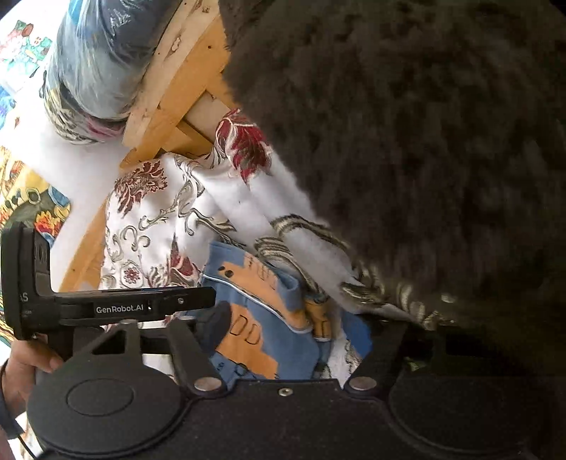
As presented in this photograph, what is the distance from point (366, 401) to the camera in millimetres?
50

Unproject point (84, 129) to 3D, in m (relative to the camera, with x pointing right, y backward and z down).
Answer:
(-0.502, -0.465, -0.285)

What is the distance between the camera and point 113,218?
0.492 meters

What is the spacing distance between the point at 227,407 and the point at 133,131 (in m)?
0.723

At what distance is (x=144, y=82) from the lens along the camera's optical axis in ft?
1.237

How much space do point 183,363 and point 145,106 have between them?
576 mm

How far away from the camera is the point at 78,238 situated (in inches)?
23.83

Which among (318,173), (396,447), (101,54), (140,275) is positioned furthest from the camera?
(140,275)

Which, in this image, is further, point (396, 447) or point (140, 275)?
point (140, 275)

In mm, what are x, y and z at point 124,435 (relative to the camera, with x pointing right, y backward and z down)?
(-32, -34, 37)

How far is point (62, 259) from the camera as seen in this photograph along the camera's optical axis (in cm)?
57.1

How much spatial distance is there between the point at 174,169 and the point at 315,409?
1.592 feet

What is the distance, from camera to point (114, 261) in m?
0.467

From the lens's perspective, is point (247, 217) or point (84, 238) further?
point (84, 238)

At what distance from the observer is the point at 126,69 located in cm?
29.3

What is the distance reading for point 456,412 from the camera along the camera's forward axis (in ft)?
0.131

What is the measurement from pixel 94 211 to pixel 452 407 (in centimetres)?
86.6

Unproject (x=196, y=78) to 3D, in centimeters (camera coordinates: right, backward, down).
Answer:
(-12.9, -30.7, -23.7)

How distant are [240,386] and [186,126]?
0.498 meters

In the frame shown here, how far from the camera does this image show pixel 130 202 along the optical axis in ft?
1.508

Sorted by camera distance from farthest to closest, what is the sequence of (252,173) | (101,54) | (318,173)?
(101,54) > (252,173) > (318,173)

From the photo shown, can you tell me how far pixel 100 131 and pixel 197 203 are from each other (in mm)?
531

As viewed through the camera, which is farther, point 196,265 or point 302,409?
point 196,265
